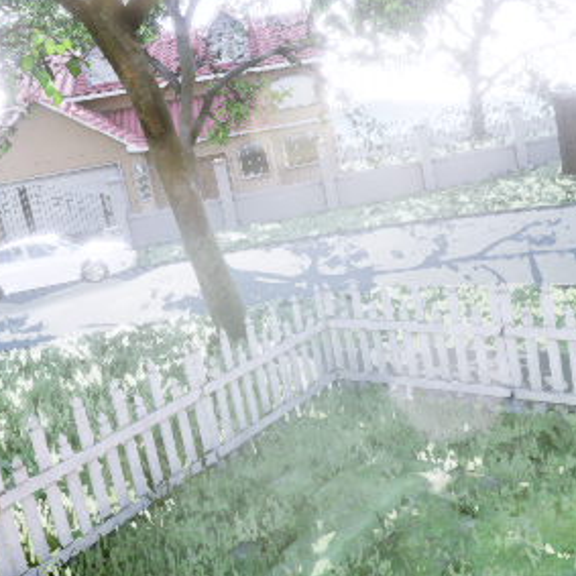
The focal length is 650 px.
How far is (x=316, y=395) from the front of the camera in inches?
270

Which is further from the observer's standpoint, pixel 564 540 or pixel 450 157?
pixel 450 157

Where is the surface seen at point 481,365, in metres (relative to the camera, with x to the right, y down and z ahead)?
(1.78, 0.69, 5.84)

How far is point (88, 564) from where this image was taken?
4933 millimetres

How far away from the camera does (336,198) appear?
921 inches

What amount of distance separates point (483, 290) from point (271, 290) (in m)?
4.69

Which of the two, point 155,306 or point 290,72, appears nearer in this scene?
point 155,306

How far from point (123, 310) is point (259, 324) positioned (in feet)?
14.6

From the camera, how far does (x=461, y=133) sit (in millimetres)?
46967

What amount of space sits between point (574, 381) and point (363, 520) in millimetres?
2136

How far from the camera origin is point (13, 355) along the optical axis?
11.5 meters

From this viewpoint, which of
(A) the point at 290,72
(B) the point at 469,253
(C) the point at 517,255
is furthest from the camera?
(A) the point at 290,72

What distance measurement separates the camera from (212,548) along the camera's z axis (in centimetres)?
463

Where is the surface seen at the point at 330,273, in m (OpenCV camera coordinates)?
(0.96, -0.34, 13.57)

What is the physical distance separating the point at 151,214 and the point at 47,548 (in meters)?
19.3

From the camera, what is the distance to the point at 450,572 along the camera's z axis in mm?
3792

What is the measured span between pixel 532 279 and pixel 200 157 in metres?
23.1

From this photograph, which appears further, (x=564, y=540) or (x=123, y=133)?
(x=123, y=133)

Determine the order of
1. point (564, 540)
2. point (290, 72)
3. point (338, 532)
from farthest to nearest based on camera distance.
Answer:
point (290, 72)
point (338, 532)
point (564, 540)

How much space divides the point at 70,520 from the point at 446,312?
561 cm

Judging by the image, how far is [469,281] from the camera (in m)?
10.8

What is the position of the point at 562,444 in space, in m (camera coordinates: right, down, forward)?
(2.15, 1.20, 4.96)

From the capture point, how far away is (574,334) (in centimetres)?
514
